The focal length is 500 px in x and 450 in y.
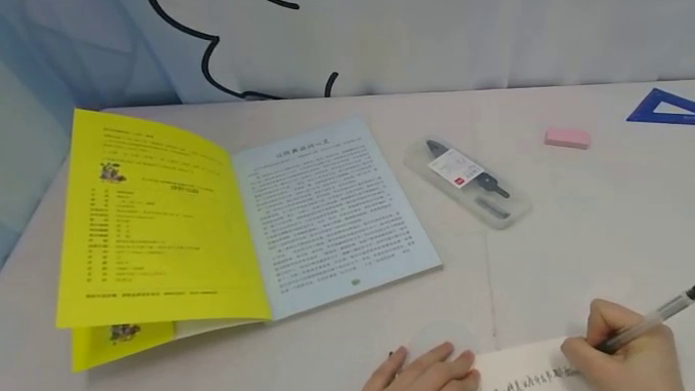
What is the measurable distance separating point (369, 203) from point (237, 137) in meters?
0.19

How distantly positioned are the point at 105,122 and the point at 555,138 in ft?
1.45

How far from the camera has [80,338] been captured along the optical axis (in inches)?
16.36

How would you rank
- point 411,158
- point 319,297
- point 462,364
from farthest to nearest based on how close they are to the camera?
1. point 411,158
2. point 319,297
3. point 462,364

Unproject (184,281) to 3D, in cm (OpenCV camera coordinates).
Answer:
(-12.9, 7.7, 40.9)

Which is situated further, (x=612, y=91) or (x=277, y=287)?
(x=612, y=91)

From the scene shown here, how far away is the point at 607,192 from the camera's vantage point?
1.544ft

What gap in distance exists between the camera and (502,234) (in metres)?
0.46

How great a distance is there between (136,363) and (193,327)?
0.07 meters

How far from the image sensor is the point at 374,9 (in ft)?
1.71

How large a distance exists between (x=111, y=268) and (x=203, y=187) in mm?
124

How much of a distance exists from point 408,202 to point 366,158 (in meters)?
0.08

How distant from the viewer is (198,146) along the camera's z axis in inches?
20.64

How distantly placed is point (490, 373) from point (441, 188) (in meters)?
0.20

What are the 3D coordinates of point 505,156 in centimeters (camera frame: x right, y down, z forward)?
(16.8, -4.5, 51.6)

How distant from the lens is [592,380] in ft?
1.05

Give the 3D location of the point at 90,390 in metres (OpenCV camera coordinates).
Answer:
(-0.215, 0.181, 0.434)

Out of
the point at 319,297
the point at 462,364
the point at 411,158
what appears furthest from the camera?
the point at 411,158

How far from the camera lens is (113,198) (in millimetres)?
433

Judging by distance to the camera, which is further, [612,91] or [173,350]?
[612,91]

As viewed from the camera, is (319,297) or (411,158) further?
(411,158)

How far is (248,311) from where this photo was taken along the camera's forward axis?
42.4 cm

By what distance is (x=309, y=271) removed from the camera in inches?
18.10
